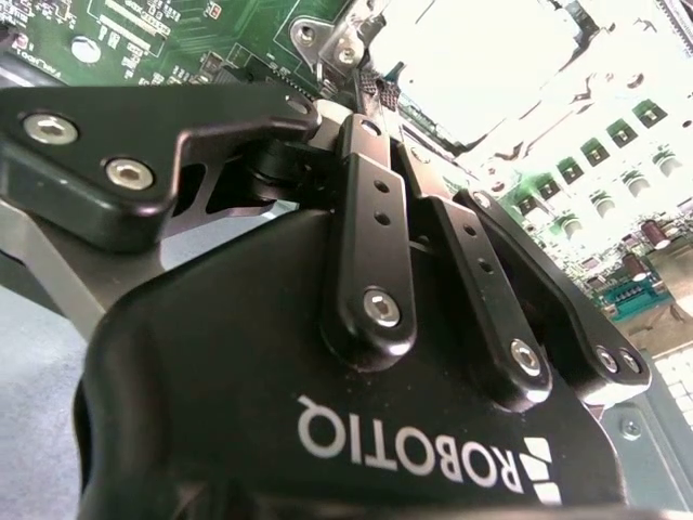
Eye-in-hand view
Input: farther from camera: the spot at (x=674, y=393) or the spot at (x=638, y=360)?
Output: spot at (x=674, y=393)
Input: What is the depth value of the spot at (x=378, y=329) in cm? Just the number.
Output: 6.9
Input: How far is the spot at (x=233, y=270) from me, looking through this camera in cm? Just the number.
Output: 7.4
